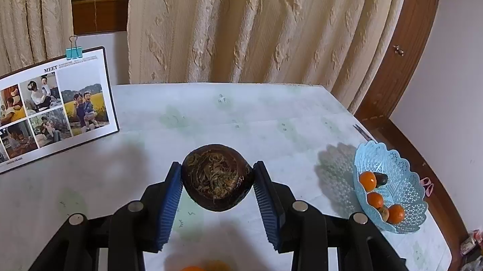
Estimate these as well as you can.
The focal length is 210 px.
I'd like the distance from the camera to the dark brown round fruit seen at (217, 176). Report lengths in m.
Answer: 0.109 m.
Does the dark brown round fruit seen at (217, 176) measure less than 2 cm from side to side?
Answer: No
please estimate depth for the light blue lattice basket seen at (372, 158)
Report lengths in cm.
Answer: Roughly 34.4 cm.
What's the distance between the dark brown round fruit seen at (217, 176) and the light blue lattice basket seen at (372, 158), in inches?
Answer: About 16.1 in.
